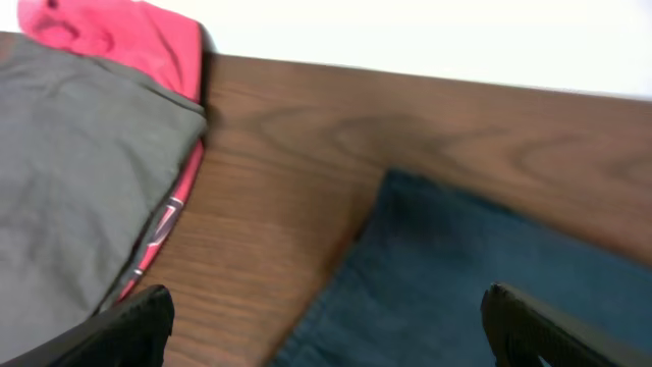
Camera view: the denim at x=444, y=244 left or right of the gripper? It's right for the denim at x=444, y=244.
How far is it, along the gripper's heading, from the fingertips to the denim at x=444, y=244, in cm? Looks like 18.5cm.
